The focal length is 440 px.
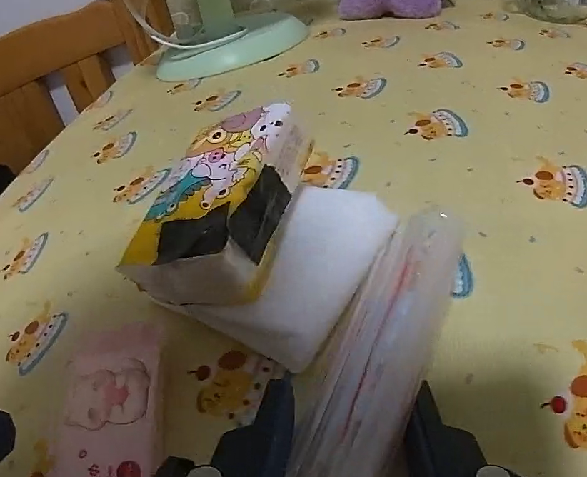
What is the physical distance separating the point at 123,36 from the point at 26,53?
0.733ft

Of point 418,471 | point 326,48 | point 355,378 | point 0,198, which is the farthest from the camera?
point 326,48

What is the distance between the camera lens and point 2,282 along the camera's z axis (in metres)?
0.23

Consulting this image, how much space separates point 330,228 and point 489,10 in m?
0.45

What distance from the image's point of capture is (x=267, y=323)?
0.13m

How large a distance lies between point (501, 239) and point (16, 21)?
0.86 m

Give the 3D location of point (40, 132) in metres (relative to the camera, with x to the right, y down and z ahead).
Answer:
(-0.512, -0.222, 0.765)

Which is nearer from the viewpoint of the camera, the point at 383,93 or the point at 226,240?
the point at 226,240

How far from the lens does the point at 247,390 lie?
0.450ft

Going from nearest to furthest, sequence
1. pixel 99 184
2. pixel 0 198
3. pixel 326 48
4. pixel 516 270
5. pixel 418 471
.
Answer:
pixel 418 471 < pixel 516 270 < pixel 99 184 < pixel 0 198 < pixel 326 48

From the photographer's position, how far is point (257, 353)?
14.7cm

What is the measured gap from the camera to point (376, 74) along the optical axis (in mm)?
315

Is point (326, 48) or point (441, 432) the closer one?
point (441, 432)

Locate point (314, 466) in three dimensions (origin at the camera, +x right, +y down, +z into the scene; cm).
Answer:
(0.4, 5.8, 10.2)

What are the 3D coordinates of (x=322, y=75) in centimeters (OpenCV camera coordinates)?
(2.0, -13.1, 33.5)

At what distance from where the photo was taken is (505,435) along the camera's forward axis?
0.10 m

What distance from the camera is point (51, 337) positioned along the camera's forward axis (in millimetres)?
179

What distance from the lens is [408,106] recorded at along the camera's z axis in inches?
10.38

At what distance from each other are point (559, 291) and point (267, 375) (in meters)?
0.11

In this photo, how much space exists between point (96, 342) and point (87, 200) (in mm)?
134

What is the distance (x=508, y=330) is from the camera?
130 mm

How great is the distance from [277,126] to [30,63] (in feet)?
2.47

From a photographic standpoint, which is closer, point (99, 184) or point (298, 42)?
point (99, 184)
